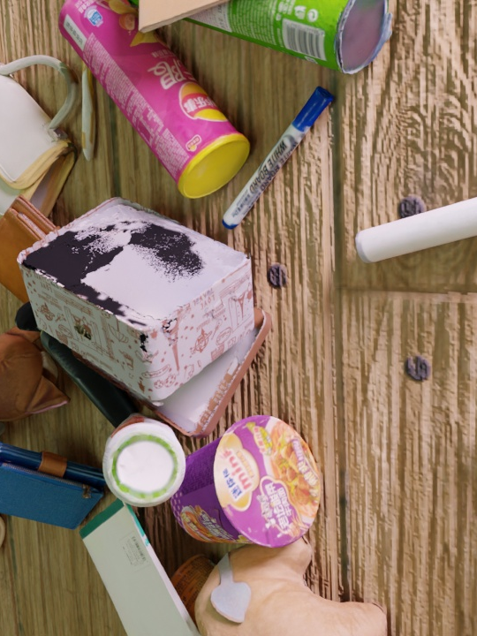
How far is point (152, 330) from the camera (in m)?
0.659
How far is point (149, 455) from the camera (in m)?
0.710
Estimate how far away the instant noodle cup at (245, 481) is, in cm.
71.5
